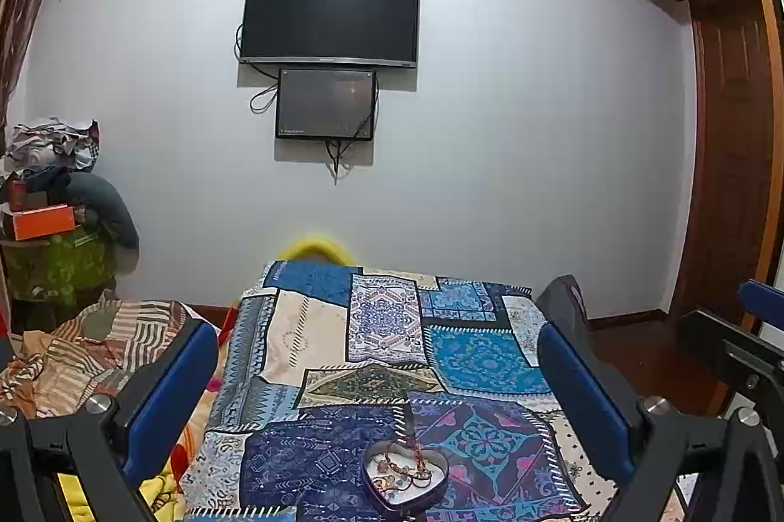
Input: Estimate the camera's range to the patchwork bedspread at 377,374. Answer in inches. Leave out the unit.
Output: 24.5
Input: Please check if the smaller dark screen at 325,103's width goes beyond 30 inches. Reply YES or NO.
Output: NO
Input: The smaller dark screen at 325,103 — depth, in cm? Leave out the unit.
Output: 146.6
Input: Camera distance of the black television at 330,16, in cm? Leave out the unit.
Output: 140.3
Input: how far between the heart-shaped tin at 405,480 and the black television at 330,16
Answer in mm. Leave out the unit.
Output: 1536
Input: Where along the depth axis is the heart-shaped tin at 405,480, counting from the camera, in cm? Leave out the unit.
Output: 35.0
